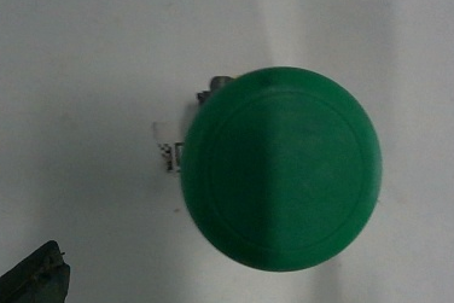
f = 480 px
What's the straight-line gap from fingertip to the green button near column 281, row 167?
2.3 cm

